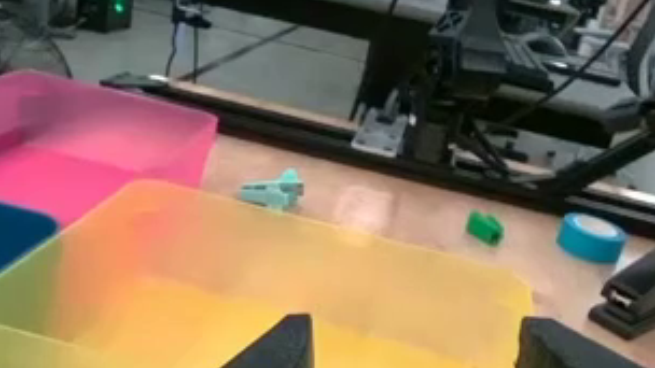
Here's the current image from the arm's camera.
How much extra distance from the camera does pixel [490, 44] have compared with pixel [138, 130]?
Something like 0.102 m.

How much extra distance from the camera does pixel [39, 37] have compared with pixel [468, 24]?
Something like 1.813 m.

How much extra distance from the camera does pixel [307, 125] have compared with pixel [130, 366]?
Something like 0.553 m.

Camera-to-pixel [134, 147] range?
I'd estimate 0.624 m.

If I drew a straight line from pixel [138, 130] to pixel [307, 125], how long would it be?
That's roughly 0.248 m.

